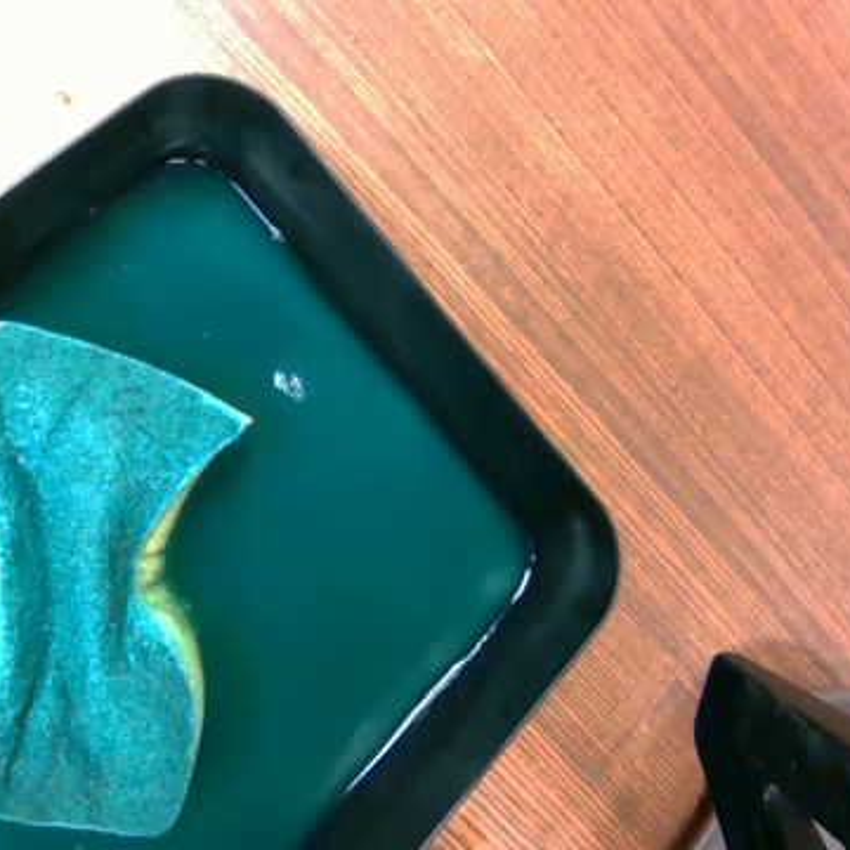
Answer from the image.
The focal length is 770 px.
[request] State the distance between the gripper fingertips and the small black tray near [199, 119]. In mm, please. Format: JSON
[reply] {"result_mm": 168}
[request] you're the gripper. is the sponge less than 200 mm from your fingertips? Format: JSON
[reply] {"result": true}
